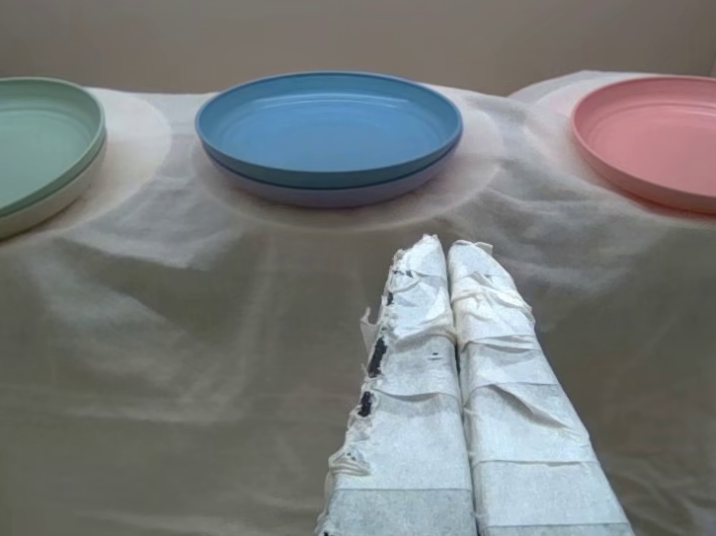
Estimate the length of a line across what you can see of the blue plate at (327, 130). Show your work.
Real size ≈ 19.3 cm
Edge pixels: (197, 130), (461, 130)
Size in the image = 461 - 197 = 264 px
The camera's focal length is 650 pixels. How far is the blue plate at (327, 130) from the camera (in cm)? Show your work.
Distance = focal length × real size / size in the image = 650 × 19.3 / 264 = 47.5 cm
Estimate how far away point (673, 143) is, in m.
0.50
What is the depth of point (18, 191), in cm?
42.6
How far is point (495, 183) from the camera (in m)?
0.46
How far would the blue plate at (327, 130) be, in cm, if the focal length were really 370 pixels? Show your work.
Distance = focal length × real size / size in the image = 370 × 19.3 / 264 = 27.0 cm
